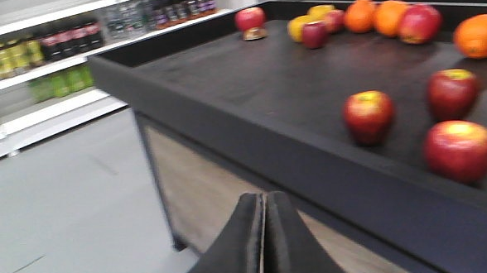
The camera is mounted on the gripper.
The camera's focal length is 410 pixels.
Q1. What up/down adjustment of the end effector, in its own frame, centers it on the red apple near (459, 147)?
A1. 130mm down

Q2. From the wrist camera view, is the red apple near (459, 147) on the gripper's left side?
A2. no

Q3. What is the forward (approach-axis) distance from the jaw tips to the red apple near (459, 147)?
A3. 333mm

